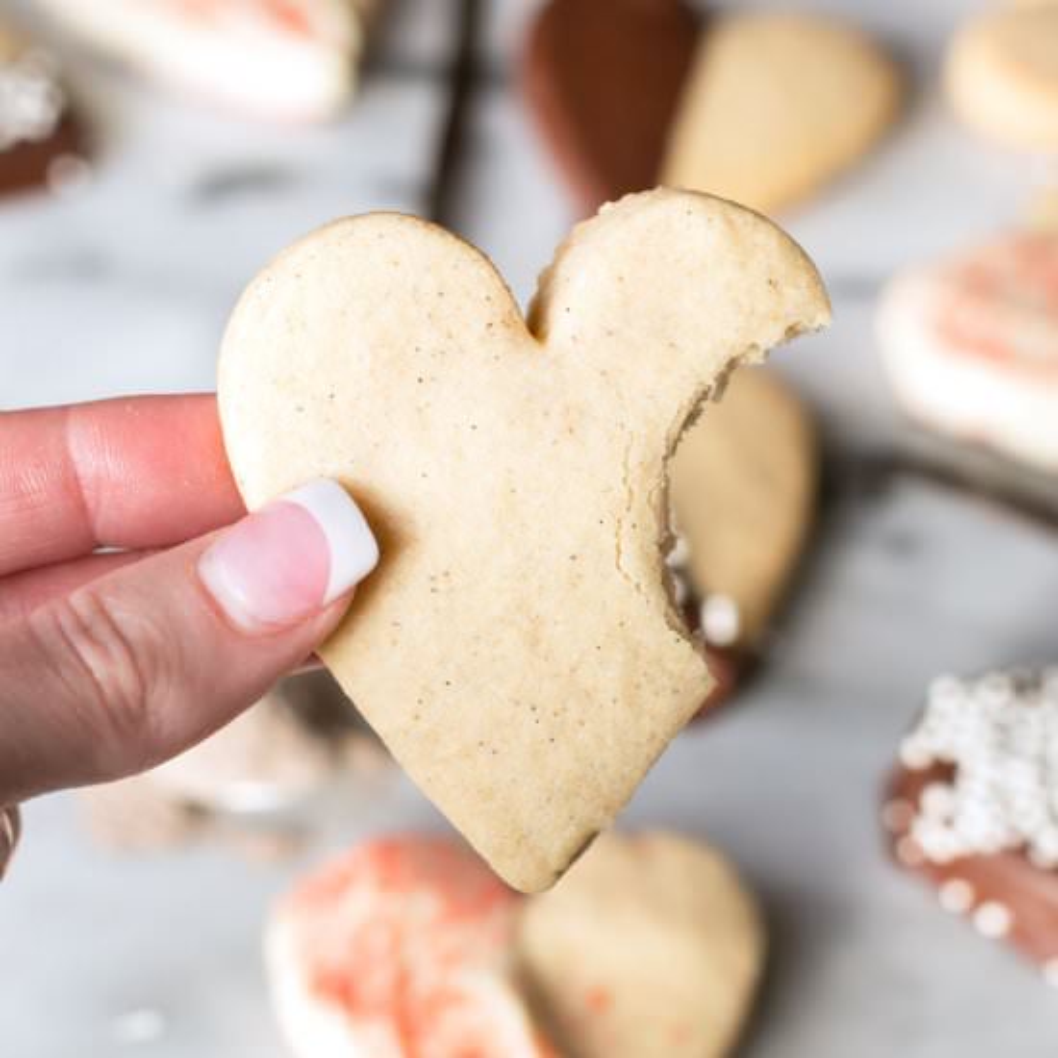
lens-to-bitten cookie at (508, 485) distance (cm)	28.3
